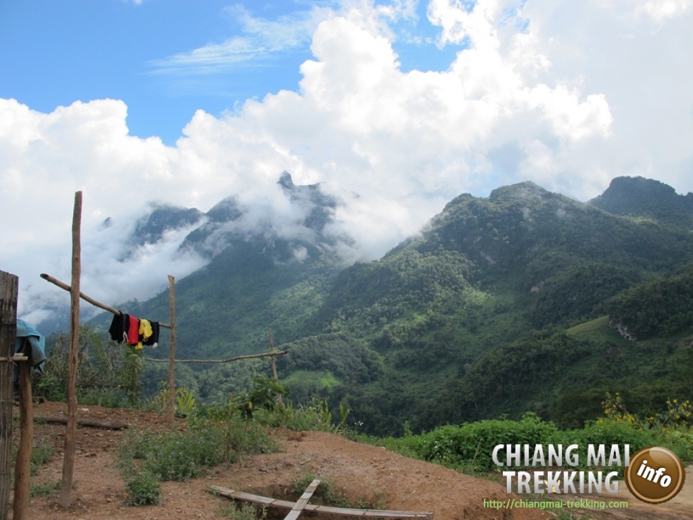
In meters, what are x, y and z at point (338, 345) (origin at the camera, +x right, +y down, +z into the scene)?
(-0.96, 9.73, 57.66)

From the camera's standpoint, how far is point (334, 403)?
4253 cm

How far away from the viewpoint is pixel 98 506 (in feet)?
14.3

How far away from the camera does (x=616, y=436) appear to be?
7.31 meters

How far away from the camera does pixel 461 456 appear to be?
7355 millimetres

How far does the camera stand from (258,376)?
6.23m

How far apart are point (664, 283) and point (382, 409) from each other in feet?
80.4

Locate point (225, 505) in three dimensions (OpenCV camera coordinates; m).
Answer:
(-1.12, 2.26, 4.67)

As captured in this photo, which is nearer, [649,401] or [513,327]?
[649,401]

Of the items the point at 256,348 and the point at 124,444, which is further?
the point at 256,348

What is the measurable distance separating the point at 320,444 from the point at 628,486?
3.95m

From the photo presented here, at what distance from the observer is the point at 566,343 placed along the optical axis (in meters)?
38.7

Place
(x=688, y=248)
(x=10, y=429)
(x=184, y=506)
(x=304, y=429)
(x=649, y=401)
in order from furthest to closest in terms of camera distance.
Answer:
(x=688, y=248) → (x=649, y=401) → (x=304, y=429) → (x=184, y=506) → (x=10, y=429)

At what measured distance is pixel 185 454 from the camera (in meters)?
5.64

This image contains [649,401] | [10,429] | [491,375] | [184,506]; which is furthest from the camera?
[491,375]

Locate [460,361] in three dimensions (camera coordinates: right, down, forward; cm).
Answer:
(1150, 1021, 5116)

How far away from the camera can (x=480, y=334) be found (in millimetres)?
56938

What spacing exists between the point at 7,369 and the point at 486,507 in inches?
167

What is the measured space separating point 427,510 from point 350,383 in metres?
47.0

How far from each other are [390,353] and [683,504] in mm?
55401

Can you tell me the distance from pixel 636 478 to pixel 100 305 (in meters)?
6.21

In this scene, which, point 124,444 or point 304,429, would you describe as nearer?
point 124,444

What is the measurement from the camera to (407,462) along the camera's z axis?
252 inches
